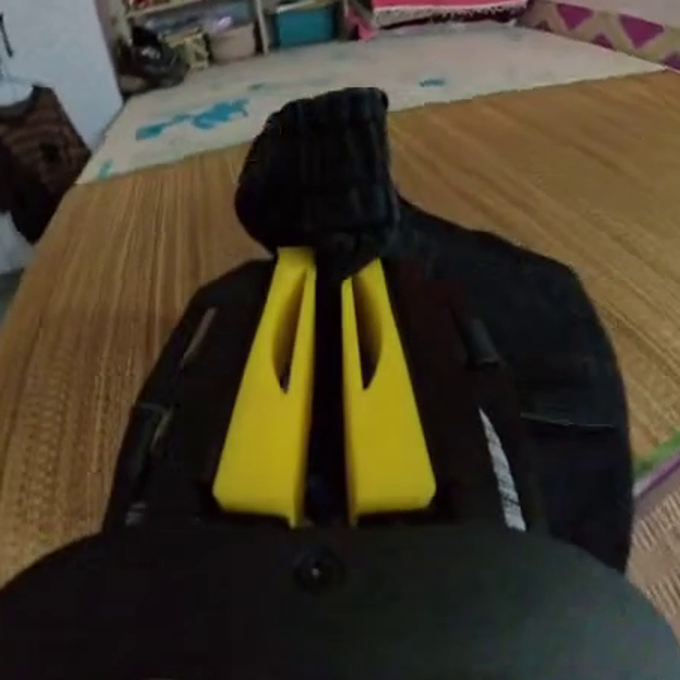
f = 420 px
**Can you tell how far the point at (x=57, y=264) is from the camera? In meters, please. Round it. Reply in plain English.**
The distance from the camera to the point at (x=57, y=264) is 0.65 meters.

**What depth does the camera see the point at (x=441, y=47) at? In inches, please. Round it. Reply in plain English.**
Looking through the camera, the point at (x=441, y=47) is about 61 inches away.

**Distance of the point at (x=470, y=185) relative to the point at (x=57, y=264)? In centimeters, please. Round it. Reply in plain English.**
Straight-line distance, the point at (x=57, y=264) to the point at (x=470, y=185): 74 centimeters.

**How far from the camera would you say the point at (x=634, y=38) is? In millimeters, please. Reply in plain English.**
The depth of the point at (x=634, y=38) is 1375 millimeters.

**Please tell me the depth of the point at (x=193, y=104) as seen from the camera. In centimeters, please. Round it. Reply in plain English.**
The distance between the lens and the point at (x=193, y=104) is 130 centimeters.

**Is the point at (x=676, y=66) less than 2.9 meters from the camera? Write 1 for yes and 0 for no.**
1

